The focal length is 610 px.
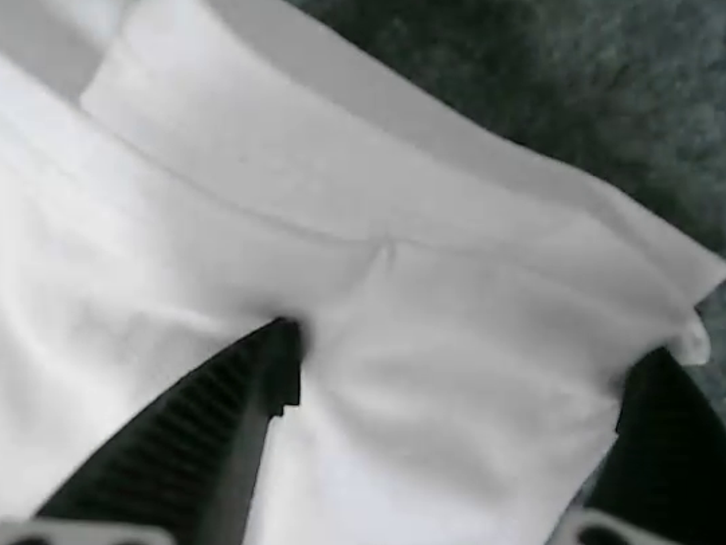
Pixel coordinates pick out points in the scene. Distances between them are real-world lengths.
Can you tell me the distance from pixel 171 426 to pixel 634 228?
0.273 feet

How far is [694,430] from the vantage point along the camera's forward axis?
0.313 ft

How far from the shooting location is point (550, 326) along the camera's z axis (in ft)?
0.385

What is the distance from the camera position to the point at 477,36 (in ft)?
0.328

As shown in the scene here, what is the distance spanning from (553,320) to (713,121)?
0.042 metres

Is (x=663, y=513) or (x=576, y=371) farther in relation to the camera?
(x=576, y=371)

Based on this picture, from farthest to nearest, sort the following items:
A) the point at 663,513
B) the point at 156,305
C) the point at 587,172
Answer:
the point at 156,305
the point at 587,172
the point at 663,513

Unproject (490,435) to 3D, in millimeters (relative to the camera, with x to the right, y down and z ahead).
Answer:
(26, 33, 126)

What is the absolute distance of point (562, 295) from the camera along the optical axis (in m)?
0.115

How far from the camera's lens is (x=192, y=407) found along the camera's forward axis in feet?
0.337

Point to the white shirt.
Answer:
(321, 193)

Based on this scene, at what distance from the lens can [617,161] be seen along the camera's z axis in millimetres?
104

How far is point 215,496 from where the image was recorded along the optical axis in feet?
0.285

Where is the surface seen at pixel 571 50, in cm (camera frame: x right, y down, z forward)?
(3.3, -3.5, 9.8)

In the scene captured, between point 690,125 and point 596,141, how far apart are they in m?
0.014

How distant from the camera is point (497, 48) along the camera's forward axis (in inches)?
3.94

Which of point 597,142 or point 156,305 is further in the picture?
point 156,305
